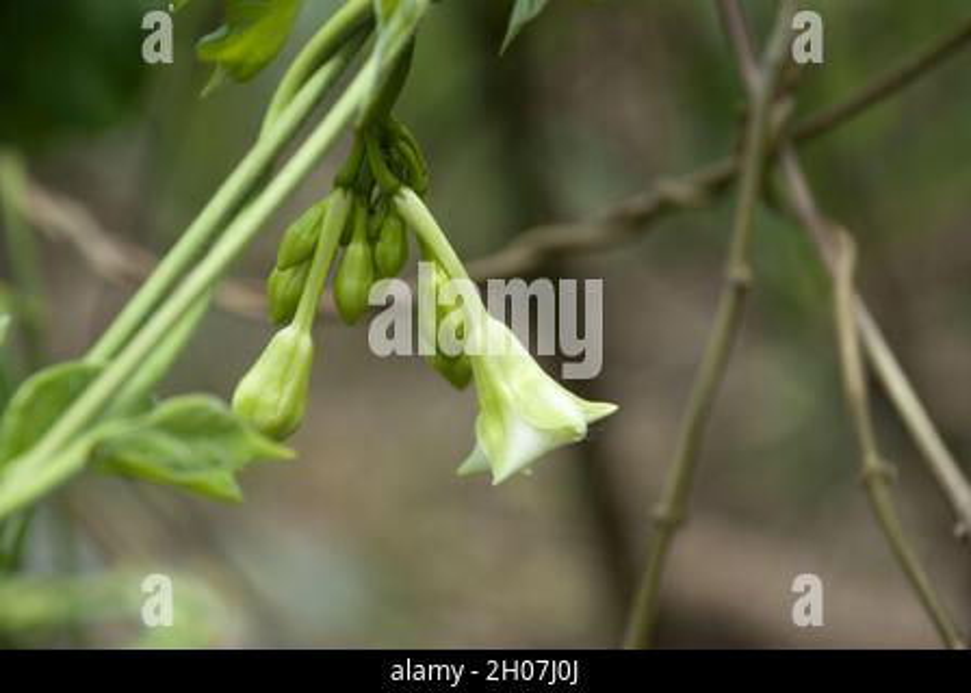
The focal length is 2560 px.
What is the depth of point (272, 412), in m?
0.334
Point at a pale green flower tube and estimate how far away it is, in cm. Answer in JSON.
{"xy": [506, 377], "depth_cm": 33.6}
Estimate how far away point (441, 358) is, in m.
0.342
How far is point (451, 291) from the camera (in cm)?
33.7
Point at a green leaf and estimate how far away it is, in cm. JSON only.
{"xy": [185, 447], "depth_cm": 30.5}
